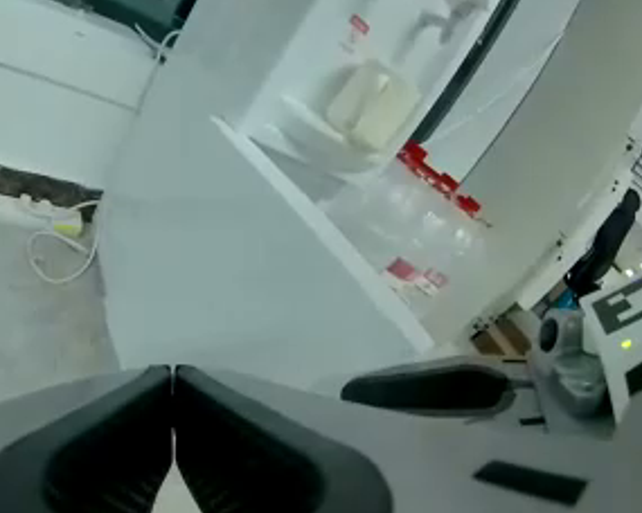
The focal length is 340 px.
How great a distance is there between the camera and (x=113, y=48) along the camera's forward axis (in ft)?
1.324

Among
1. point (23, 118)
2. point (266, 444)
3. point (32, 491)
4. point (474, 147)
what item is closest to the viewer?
point (32, 491)

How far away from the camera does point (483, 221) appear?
1328 millimetres

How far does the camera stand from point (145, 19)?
59.0 cm

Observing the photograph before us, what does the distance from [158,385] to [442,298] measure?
143.1cm

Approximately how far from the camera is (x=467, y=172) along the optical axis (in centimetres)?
154.3

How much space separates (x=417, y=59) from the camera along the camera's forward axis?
0.471 metres

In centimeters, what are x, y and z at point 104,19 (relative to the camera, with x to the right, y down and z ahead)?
(-40.8, -50.1, 49.7)

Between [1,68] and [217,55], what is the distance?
0.348m

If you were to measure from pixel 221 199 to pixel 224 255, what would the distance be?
0.060 m

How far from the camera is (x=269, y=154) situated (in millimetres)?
392

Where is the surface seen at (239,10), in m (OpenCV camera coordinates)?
(-0.077, -0.307, 0.355)

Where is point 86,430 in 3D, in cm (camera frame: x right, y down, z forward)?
(-4.6, 4.1, 6.0)

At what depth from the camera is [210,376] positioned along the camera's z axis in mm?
101

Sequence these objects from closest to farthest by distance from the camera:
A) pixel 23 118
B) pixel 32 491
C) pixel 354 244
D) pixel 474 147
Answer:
1. pixel 32 491
2. pixel 23 118
3. pixel 354 244
4. pixel 474 147

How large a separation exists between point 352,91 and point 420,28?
0.174 m

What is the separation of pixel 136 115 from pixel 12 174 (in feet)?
0.862

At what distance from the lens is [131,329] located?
43.3cm

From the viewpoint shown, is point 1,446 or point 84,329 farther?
point 84,329

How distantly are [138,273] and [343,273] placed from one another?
32.3 cm

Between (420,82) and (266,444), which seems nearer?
(266,444)

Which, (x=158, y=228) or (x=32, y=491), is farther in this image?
(x=158, y=228)

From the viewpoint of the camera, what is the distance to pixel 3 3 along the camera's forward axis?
246mm
